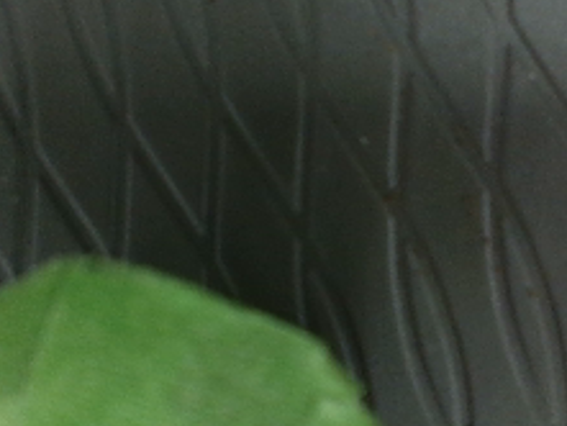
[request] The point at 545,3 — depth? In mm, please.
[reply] 79
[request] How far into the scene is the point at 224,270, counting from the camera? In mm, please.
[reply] 81
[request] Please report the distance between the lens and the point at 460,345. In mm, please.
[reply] 80
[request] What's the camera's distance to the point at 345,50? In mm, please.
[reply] 80
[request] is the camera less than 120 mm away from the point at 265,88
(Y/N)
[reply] Y
